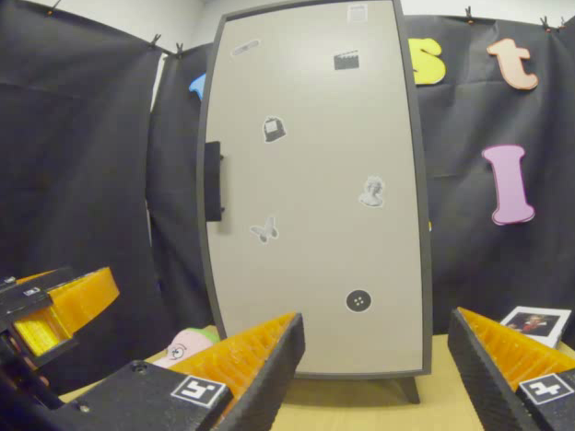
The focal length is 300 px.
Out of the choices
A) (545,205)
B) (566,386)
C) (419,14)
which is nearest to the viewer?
(566,386)

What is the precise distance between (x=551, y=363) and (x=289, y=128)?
18.44 inches

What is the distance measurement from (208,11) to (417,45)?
1.658m

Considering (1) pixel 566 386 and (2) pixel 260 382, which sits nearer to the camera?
(1) pixel 566 386

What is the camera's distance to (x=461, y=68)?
2.794 ft

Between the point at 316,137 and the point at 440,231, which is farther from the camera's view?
the point at 440,231

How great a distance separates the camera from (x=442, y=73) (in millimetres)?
871

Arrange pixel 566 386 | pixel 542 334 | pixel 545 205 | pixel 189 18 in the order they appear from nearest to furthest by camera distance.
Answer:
1. pixel 566 386
2. pixel 542 334
3. pixel 545 205
4. pixel 189 18

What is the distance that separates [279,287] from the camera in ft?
1.561

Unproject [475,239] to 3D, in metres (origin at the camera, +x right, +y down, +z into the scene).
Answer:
(0.604, 0.099, 0.822)

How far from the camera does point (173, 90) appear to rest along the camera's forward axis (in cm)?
131.5

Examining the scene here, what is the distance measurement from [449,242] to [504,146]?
0.429 m

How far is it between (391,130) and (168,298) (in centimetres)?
125.8

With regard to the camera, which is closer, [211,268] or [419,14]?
[211,268]

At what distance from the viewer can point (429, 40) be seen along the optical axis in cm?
89.2

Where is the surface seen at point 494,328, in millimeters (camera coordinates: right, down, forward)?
(90, 62, 103)

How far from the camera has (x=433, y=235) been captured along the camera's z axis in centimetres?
88.0

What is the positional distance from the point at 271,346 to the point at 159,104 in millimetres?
1541

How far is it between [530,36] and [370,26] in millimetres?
988

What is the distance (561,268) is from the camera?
0.675 metres

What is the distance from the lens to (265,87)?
48.0 cm

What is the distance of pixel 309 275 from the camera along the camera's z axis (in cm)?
46.1

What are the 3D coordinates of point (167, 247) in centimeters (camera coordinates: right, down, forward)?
(-54.7, 16.0, 124.8)
